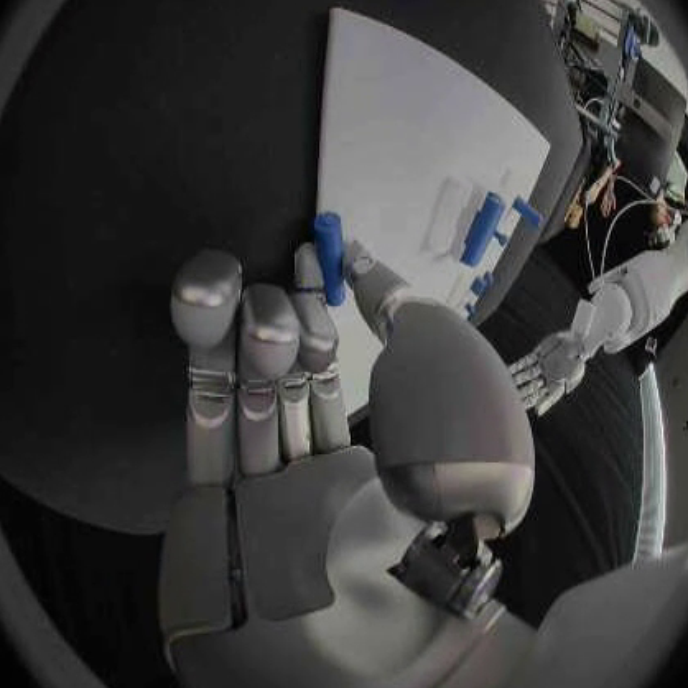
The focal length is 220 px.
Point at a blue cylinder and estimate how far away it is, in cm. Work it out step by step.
Location: (486, 219)
Edge pixels: (465, 264), (499, 196)
Size in the image = √((499 - 465)² + (264 - 196)²) = 76 px
Real size ≈ 6.5 cm
Depth = focal length × real size / size in the image = 220 × 6.5 / 76 = 18.8 cm
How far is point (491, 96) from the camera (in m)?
0.12
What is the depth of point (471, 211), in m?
0.21
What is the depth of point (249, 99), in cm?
7.0
